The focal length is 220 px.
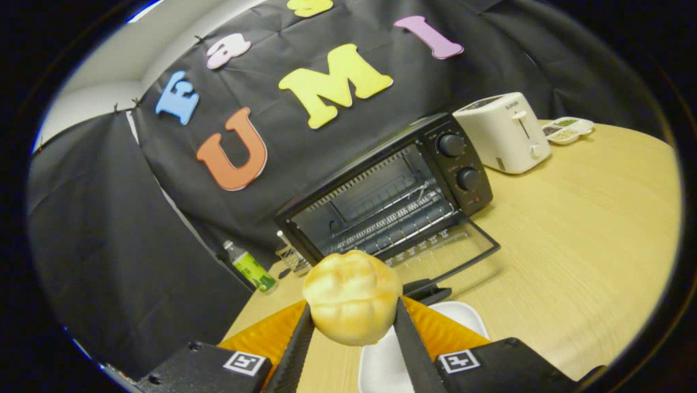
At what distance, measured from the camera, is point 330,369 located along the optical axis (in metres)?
0.194

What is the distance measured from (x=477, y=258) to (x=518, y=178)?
28.0 cm

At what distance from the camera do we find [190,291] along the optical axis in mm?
648

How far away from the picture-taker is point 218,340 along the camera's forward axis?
600mm

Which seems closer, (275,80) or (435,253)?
(435,253)

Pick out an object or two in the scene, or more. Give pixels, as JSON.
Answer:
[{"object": "big round table", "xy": [597, 236]}, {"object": "black cloth wall", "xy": [116, 251]}]

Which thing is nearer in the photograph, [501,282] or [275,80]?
[501,282]

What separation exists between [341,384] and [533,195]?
41.5cm

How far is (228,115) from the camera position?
0.783 metres

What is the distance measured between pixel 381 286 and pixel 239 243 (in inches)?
35.13

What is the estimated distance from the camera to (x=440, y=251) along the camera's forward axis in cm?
31.5

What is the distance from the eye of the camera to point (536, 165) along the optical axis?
343mm

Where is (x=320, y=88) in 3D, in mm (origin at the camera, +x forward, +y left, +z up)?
(736, 103, 459)

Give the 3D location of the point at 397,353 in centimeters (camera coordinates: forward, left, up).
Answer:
(17.1, -5.0, -18.2)

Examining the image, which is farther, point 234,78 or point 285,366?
point 234,78

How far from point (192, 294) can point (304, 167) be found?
0.726 m

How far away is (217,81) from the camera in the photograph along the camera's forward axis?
769 mm

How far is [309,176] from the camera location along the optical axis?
77.1cm
